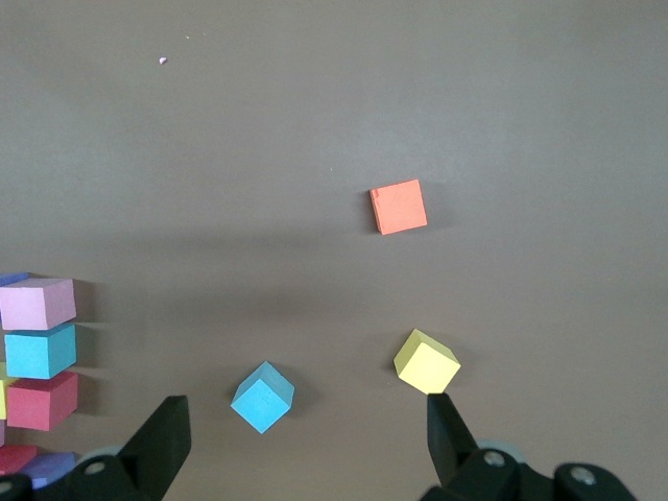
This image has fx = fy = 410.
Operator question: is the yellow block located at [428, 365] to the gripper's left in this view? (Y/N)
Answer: N
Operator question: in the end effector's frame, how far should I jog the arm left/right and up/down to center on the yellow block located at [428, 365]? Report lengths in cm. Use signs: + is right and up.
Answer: [14, -14]
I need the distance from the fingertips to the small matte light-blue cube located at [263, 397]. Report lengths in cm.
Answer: 42
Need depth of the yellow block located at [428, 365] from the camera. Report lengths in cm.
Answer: 54
